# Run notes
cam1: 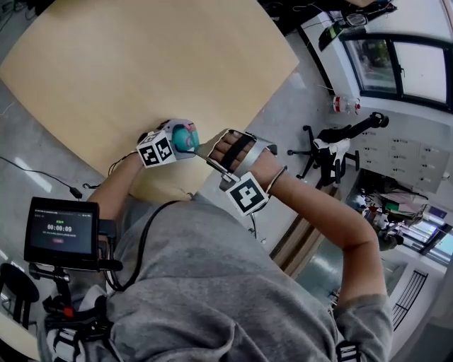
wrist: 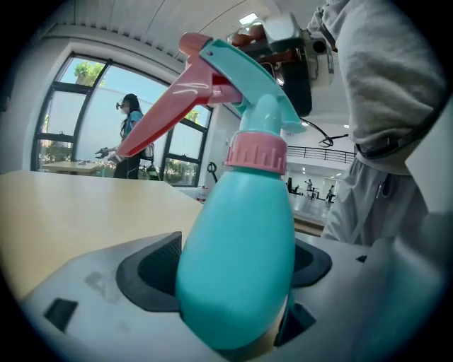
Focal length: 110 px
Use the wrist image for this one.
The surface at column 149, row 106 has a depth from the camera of 5 ft.
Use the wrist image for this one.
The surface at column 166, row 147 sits 6 ft from the camera.
